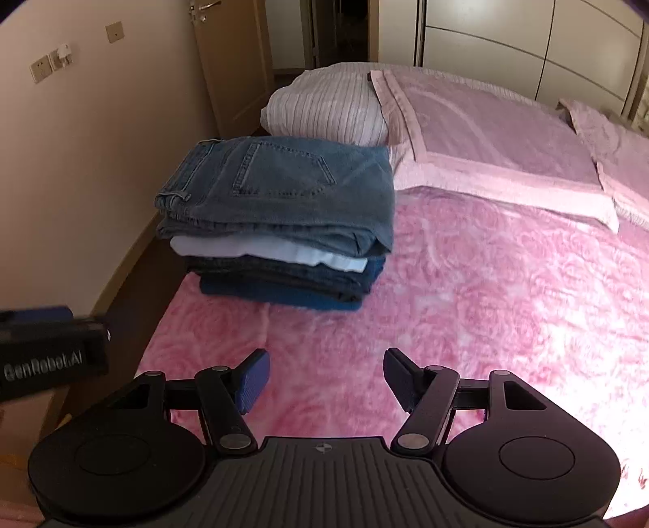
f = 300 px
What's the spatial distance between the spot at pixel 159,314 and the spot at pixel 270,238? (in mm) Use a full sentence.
A straight line from the spot at pixel 159,314 to the spot at pixel 270,238 would be 984 millimetres long.

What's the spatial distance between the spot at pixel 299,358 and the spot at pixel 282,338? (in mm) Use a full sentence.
A straight line from the spot at pixel 299,358 to the spot at pixel 282,338 would be 44 millimetres long.

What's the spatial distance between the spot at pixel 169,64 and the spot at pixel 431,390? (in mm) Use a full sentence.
A straight line from the spot at pixel 169,64 to the spot at pixel 431,390 would be 1622 millimetres long.

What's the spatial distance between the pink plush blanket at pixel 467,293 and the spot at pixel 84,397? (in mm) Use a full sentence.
A straight line from the pink plush blanket at pixel 467,293 to the spot at pixel 84,397 would be 1393 millimetres long.

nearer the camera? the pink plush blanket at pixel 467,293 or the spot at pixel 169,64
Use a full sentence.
Of the pink plush blanket at pixel 467,293 and the spot at pixel 169,64, the camera is closer to the pink plush blanket at pixel 467,293.

